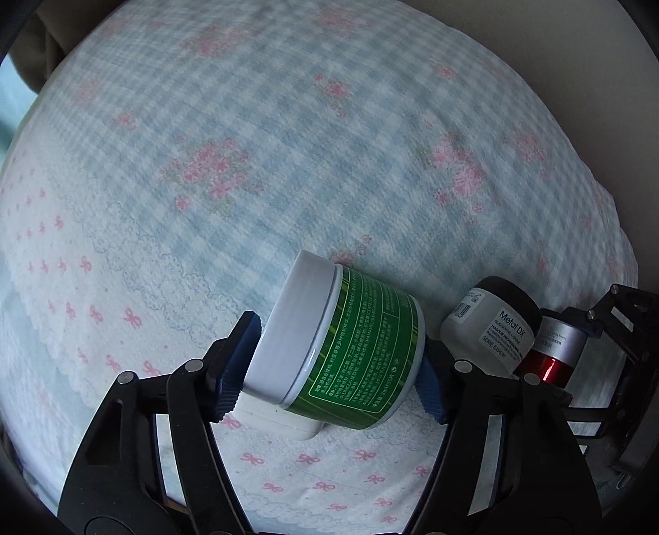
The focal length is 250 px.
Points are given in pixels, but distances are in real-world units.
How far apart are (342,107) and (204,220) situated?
105 mm

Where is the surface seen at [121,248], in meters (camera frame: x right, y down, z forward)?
(-0.133, -0.002, 0.122)

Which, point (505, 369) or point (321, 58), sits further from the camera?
point (321, 58)

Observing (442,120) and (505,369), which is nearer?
(505,369)

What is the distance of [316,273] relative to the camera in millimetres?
84

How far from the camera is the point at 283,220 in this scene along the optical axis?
0.131m

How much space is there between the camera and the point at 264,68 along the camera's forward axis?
134 millimetres

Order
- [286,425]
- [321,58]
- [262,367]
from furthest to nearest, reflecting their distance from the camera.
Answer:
[321,58] → [286,425] → [262,367]

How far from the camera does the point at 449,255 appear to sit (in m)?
0.136

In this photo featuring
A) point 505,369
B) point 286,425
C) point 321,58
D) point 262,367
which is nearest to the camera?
point 262,367

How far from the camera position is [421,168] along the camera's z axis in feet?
0.447

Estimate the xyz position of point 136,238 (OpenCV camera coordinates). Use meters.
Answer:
(-0.119, -0.009, 0.123)

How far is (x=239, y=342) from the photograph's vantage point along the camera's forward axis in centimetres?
8.2

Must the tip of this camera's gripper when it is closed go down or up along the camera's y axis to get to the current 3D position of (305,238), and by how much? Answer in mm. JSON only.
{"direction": "up", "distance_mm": 42}

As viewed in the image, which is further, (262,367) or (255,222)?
(255,222)

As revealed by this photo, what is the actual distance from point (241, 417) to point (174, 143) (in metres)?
0.172

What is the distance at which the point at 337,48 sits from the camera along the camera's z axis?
0.139m

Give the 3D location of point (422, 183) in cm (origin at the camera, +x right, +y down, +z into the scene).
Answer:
(5.4, -4.0, 13.6)

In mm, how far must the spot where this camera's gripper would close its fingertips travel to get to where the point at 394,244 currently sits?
53

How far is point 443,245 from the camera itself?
0.447 feet

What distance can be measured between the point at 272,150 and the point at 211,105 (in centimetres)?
5.7

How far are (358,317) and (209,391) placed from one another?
0.053 m

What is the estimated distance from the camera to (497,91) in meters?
0.149

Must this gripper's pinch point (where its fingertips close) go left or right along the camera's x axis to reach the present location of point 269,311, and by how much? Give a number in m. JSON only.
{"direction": "left", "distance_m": 0.031}

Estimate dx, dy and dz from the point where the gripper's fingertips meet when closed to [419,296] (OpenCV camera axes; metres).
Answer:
(0.051, -0.010, 0.005)

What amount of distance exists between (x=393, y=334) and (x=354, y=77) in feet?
0.506

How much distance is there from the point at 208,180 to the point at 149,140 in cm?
6.1
